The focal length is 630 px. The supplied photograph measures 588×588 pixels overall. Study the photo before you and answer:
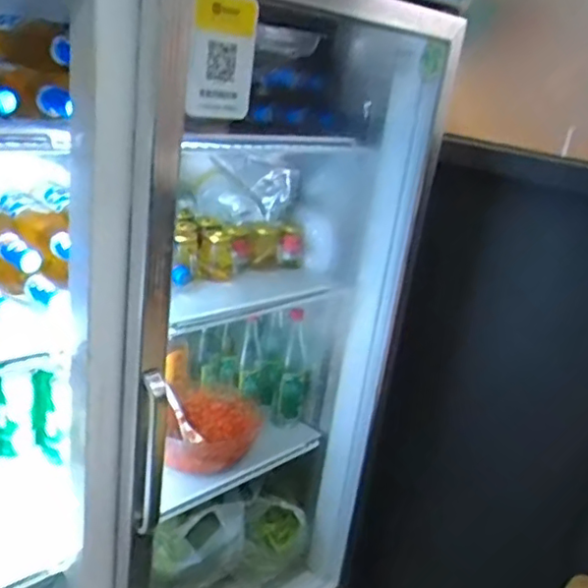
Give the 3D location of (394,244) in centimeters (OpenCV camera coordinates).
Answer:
(17.3, -8.5, 107.3)

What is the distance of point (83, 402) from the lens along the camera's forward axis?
79.6 centimetres

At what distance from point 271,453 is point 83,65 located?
0.846 meters

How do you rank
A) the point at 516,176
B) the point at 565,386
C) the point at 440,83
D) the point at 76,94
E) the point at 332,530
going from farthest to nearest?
the point at 332,530, the point at 565,386, the point at 516,176, the point at 440,83, the point at 76,94

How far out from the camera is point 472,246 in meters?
1.238

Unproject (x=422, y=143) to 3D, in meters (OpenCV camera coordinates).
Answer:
(0.201, -0.237, 0.982)

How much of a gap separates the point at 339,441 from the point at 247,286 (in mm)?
414

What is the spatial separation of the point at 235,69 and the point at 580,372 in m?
0.854

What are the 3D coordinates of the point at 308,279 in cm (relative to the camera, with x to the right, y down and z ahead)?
(2.7, -2.7, 119.5)

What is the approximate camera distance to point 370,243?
110.6 cm

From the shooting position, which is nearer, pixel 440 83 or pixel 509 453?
pixel 440 83

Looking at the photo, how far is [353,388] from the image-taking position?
1255 millimetres

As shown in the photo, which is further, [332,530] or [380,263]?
[332,530]

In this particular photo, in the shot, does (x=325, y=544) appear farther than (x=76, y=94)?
Yes

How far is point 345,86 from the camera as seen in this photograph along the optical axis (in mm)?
1131

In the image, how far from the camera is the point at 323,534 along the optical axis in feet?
4.381

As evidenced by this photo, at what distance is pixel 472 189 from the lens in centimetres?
118.9

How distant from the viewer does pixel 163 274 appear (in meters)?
0.738

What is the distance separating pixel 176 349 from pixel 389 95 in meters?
0.604

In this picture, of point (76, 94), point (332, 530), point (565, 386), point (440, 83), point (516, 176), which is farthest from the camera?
point (332, 530)

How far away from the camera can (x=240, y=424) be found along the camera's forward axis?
1235 mm

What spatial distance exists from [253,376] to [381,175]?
481 millimetres

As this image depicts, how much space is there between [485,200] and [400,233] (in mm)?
227
